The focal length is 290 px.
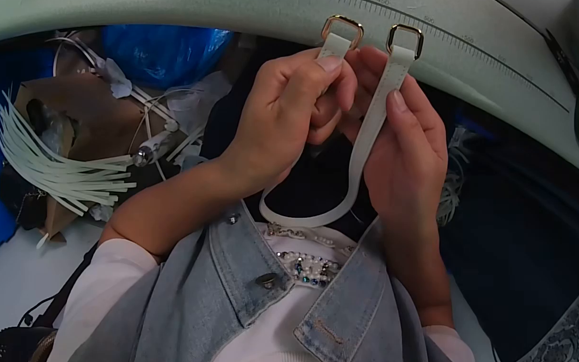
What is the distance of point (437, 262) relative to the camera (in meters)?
0.275

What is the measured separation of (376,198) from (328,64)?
0.119m

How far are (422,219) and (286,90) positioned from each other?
14.5 cm

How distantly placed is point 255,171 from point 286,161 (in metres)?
0.022

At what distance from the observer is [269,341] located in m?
0.196

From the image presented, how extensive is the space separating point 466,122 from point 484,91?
1.849 feet

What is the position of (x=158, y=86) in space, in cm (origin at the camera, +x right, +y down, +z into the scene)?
(-45.5, -33.7, 90.9)

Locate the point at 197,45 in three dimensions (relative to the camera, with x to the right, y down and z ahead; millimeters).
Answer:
(-278, -411, 784)

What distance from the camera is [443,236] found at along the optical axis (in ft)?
3.343

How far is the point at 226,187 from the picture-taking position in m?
0.215

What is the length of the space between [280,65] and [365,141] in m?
0.093

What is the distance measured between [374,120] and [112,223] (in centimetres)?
28.7

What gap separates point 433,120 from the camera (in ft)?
0.639

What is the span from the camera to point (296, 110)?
6.62 inches

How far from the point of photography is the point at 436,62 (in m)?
0.250

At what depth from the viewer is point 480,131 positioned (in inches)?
29.41

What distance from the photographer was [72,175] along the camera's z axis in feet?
2.186

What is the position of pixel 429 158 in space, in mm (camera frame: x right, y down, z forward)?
(97, -18, 187)
